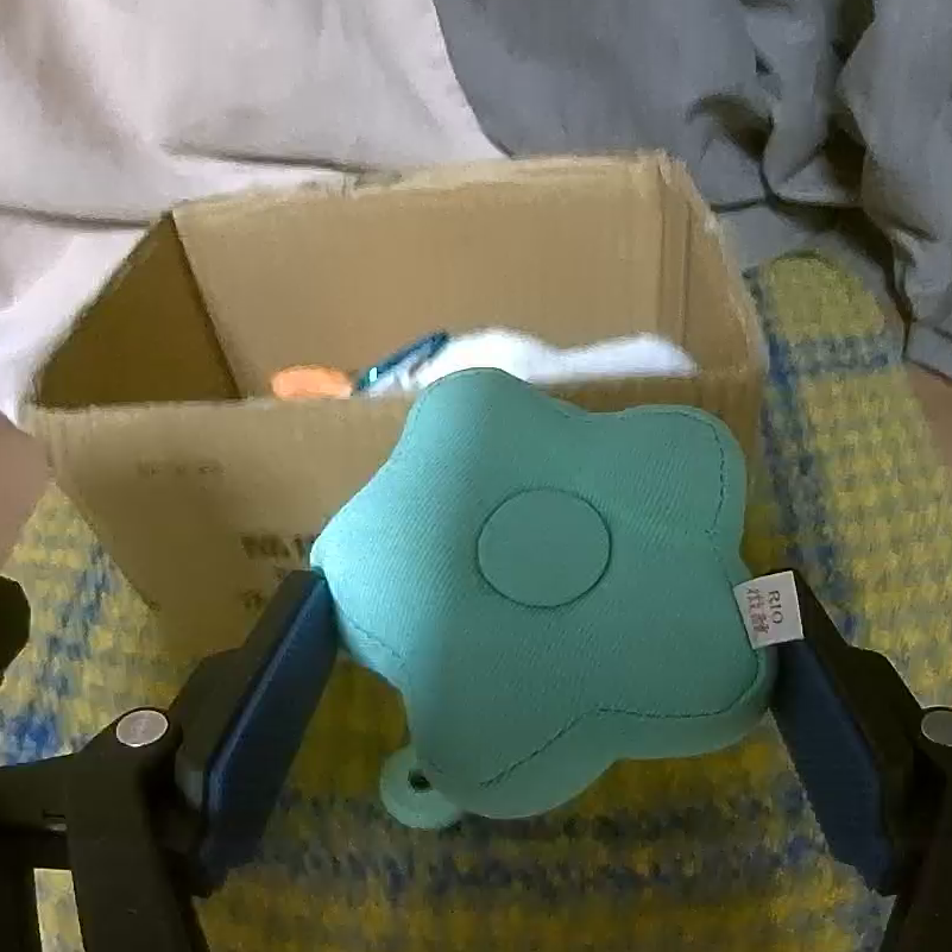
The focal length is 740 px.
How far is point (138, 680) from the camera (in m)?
0.28
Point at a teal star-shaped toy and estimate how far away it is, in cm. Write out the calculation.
Location: (540, 568)
Edge pixels: (342, 638), (741, 521)
Size in the image = √((741 - 342)² + (638 - 521)²) = 416 px
Actual size ≈ 6.6 cm
Depth = focal length × actual size / size in the image = 740 × 6.6 / 416 = 11.7 cm
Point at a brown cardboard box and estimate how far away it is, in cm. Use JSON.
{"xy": [203, 483], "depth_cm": 21.2}
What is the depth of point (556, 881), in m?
0.22
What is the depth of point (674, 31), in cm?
35.0
